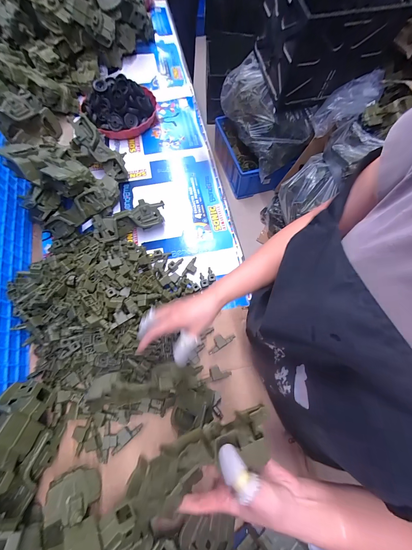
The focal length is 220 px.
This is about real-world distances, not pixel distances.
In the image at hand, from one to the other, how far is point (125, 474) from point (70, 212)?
566 mm

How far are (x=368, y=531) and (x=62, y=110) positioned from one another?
3.738 feet

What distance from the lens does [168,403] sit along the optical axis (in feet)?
1.47

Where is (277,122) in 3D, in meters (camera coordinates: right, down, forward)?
(0.365, -0.777, 1.139)

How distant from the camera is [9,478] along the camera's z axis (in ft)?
1.05

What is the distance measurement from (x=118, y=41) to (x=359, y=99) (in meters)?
1.03

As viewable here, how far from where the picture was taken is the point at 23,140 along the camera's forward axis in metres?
0.64

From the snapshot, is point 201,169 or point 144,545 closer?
point 144,545

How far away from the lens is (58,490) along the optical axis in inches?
13.78

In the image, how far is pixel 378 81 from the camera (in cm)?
98.9

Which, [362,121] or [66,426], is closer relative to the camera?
[66,426]

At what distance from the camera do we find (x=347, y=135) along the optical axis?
0.89m

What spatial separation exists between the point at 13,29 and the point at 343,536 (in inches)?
51.58

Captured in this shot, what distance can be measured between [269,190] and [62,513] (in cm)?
168.3

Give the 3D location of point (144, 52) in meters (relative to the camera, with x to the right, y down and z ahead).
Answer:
(-0.261, -0.943, 0.947)

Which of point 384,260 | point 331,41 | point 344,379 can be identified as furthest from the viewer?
point 331,41

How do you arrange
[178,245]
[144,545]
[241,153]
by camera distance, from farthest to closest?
1. [241,153]
2. [178,245]
3. [144,545]

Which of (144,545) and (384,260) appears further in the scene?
(144,545)

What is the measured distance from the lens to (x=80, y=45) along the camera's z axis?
30.57 inches

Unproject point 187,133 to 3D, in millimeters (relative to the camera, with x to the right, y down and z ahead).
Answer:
(-61, -468, 737)

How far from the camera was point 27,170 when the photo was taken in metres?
0.47

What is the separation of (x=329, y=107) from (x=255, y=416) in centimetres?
132.3

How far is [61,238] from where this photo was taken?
561 mm
